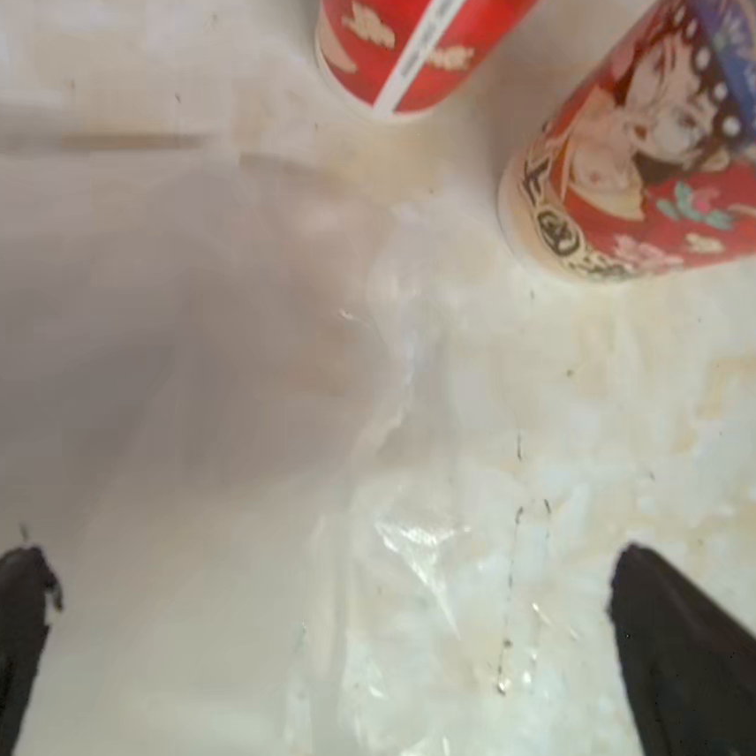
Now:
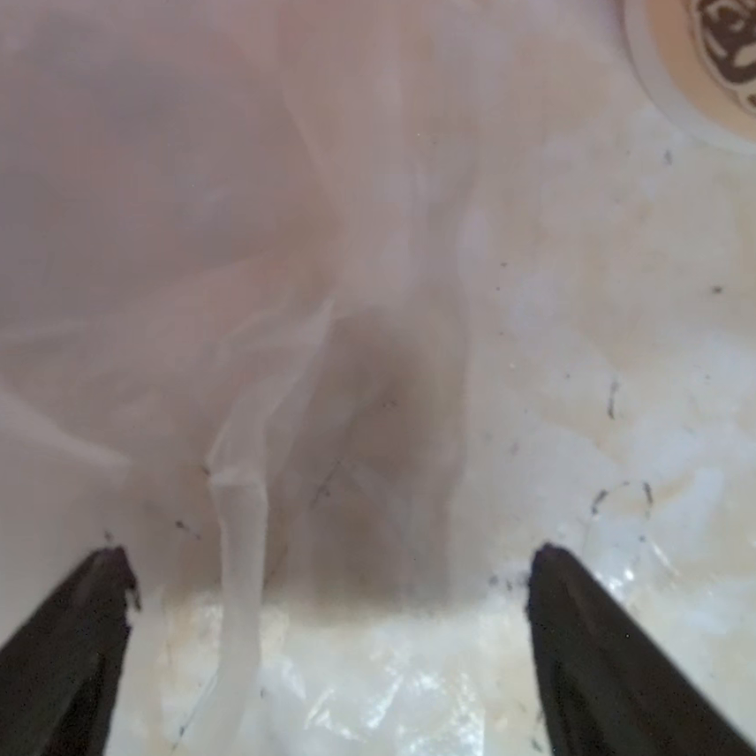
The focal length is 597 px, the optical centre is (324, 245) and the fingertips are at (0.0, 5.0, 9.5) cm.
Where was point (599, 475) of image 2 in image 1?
[517, 497]
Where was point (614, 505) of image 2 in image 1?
[528, 516]
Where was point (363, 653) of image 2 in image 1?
[386, 640]
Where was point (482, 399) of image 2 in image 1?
[444, 456]
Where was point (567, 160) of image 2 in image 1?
[476, 300]
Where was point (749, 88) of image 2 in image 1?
[567, 259]
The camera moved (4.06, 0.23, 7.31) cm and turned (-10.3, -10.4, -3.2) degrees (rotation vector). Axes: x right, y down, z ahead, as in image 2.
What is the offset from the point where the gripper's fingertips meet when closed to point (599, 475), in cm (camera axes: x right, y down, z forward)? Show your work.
In image 1: (517, 497)
Lens distortion: small, but non-square pixels can throw off triangulation
Estimated depth ~ 13.0 cm
Right of the camera ~ 6.0 cm
Down from the camera ~ 4.7 cm
From the fingertips = (right, down, depth) - fingertips = (6.0, 4.7, 13.0) - (0.0, 5.0, 9.5) = (6.0, -0.3, 3.5) cm
Between the fingers? no
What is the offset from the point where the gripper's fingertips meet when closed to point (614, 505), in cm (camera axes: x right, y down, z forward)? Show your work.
In image 1: (528, 516)
Lens distortion: small, but non-square pixels can throw off triangulation
Estimated depth ~ 13.0 cm
Right of the camera ~ 6.3 cm
Down from the camera ~ 5.3 cm
From the fingertips = (right, down, depth) - fingertips = (6.3, 5.3, 13.0) - (0.0, 5.0, 9.5) = (6.3, 0.3, 3.5) cm
Between the fingers? no
